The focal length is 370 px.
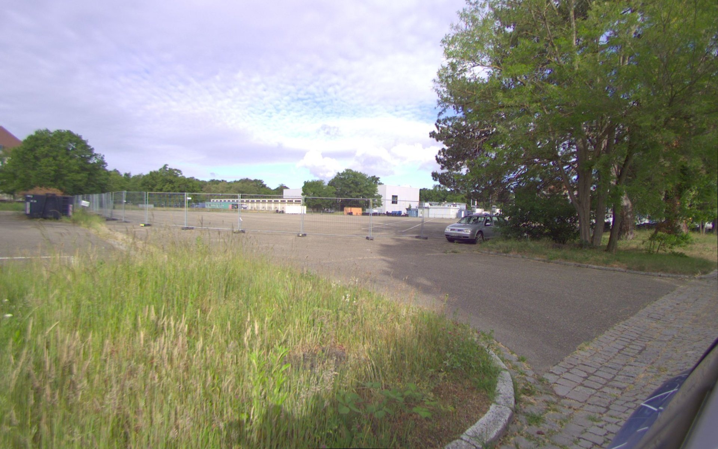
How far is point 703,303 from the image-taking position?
706 cm

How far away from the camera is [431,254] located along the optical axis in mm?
13126

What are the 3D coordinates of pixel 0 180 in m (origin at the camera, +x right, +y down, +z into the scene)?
(-65.01, -6.95, 68.18)

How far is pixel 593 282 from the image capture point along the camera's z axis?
8.52 m

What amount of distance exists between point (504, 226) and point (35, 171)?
70.4 m

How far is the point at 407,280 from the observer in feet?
26.2

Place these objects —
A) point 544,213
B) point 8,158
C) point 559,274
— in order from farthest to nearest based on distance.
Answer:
point 8,158 > point 544,213 > point 559,274

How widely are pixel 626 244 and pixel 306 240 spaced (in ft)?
48.9

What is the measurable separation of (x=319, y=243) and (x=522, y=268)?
25.8 feet

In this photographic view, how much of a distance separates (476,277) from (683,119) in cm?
745

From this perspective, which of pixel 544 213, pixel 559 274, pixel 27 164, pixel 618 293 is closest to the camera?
pixel 618 293

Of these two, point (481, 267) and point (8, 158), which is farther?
point (8, 158)

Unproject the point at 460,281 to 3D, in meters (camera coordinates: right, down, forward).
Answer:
(2.26, 1.26, 7.89)

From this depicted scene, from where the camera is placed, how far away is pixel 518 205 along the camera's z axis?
15126mm

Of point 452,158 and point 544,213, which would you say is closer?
point 544,213

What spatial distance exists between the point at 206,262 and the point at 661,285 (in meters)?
9.74

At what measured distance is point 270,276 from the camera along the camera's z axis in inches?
231

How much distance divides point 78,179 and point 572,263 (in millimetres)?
90859

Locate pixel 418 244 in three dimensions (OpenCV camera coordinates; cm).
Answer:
(286, 103, 1647)

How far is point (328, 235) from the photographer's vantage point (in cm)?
1997

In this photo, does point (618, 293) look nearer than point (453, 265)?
Yes

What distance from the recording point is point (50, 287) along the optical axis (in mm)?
3468

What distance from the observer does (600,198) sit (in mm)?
13989
